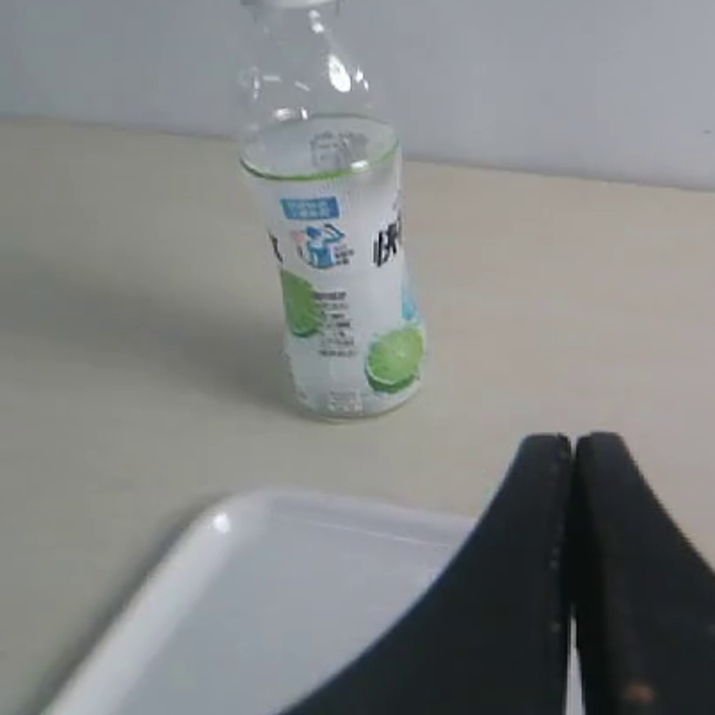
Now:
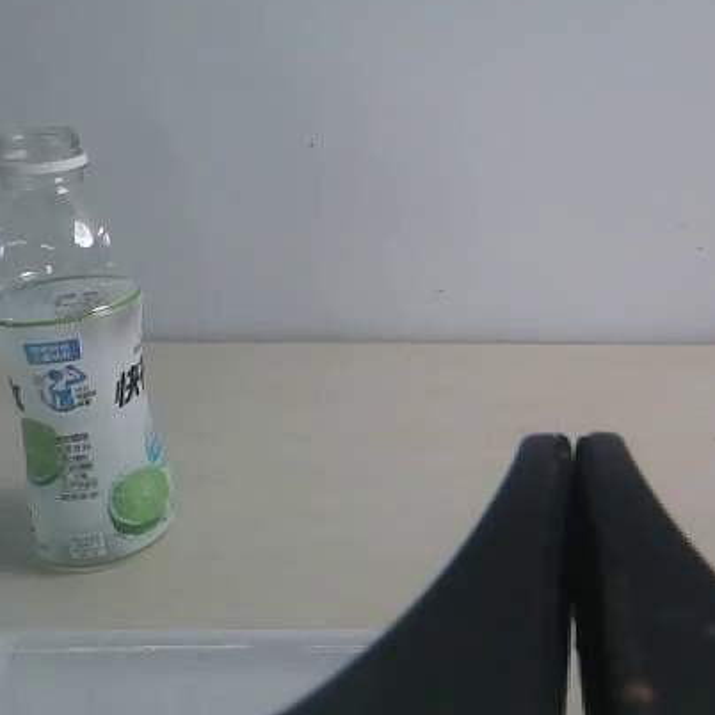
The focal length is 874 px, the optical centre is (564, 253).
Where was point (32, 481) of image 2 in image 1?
[291, 330]
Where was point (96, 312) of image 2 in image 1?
[354, 167]
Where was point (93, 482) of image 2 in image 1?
[350, 341]
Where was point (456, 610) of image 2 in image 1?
on the gripper
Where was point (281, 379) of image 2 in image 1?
[528, 219]
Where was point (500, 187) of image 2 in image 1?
out of view
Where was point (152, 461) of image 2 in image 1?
[407, 321]
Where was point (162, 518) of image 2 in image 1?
[415, 378]
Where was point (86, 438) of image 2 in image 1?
[343, 297]
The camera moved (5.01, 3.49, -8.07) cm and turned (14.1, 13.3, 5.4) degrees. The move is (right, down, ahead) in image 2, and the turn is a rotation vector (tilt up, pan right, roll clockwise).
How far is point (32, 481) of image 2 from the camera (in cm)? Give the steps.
Match in image 1: (291, 330)
Lens distortion: small
With the camera's turn undone = (291, 330) rotated by (-14.1, -13.3, -5.4) degrees = (41, 621)
Shift in y = 621 - 481 = 140 px
Pixels from centre = 621 - 253 = 368 px
Depth = (focal length * move down - pixels from centre * move ahead) / shift = (874 * 3.49 - 368 * (-8.07)) / 140 = (3050.26 - (-2969.76)) / 140 = 6020.02 / 140 = 43.0 cm
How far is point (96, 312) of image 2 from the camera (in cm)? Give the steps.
Match in image 1: (354, 167)
Lens distortion: small
With the camera's turn undone = (354, 167) rotated by (-14.1, -13.3, -5.4) degrees = (121, 419)
Shift in y = 419 - 312 = 107 px
Pixels from centre = 419 - 253 = 166 px
Depth = (focal length * move down - pixels from centre * move ahead) / shift = (874 * 3.49 - 166 * (-8.07)) / 107 = (3050.26 - (-1339.62)) / 107 = 4389.88 / 107 = 41.0 cm
